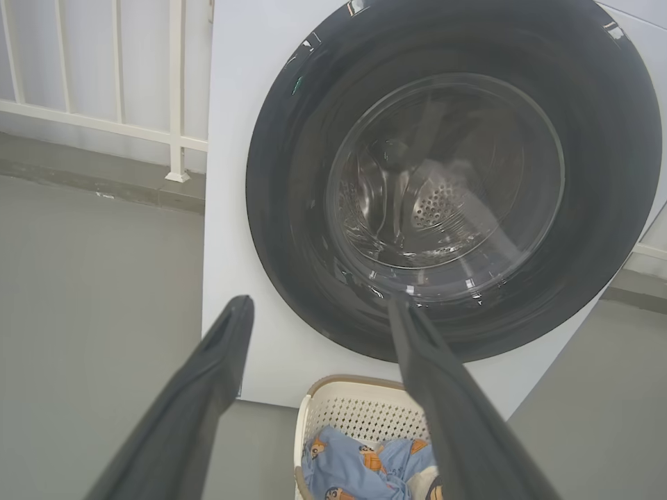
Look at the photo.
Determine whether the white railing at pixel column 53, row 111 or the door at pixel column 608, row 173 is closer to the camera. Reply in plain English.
The door.
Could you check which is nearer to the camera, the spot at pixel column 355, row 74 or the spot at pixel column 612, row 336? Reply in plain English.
The closer one is the spot at pixel column 355, row 74.
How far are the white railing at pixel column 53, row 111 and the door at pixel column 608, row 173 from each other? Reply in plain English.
About 137.1 centimeters.
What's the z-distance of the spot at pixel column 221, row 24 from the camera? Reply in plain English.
The depth is 33.1 centimeters.
